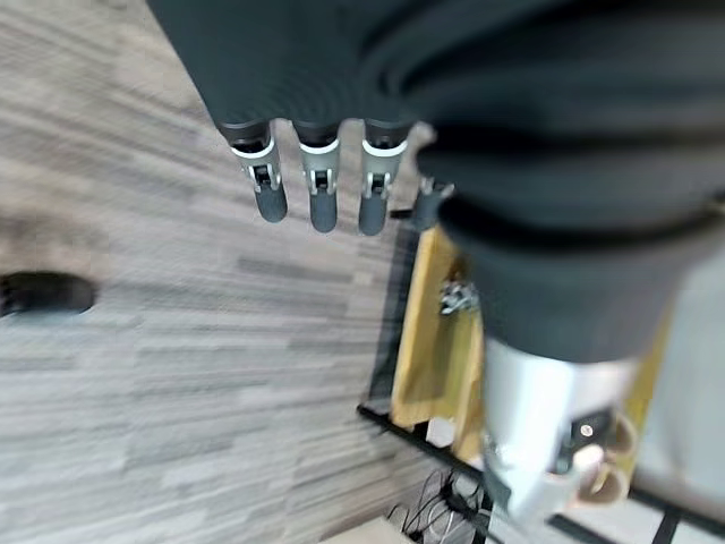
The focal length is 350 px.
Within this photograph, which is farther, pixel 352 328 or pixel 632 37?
pixel 352 328

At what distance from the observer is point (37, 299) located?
48.4cm

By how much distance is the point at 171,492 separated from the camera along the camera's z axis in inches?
26.07

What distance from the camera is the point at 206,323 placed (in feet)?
2.163

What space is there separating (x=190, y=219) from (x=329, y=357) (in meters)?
0.428

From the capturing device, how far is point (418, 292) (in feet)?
2.903

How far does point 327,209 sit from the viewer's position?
0.601 feet

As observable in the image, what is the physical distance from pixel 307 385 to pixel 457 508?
0.862 meters

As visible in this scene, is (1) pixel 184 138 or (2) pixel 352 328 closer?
(1) pixel 184 138

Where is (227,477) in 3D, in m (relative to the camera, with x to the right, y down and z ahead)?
(-0.294, 0.383, 0.730)

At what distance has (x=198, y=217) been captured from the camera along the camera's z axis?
0.623m

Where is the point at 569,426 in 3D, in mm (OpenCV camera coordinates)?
(37, 25, 65)

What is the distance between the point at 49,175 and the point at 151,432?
1.439 ft

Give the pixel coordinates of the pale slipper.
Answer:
(600,482)

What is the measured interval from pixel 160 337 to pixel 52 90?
38.8cm

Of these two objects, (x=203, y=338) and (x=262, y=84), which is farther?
(x=203, y=338)

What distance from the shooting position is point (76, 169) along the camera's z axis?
1.668ft

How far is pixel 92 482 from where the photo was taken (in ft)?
1.890
